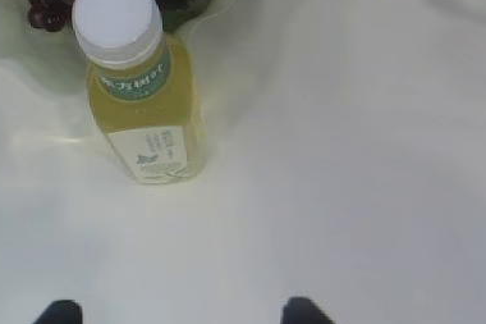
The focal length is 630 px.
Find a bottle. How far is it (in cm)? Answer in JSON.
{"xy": [145, 106], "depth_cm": 33.9}
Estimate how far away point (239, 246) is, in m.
0.456
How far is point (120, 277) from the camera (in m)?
0.460
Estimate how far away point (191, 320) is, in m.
0.446
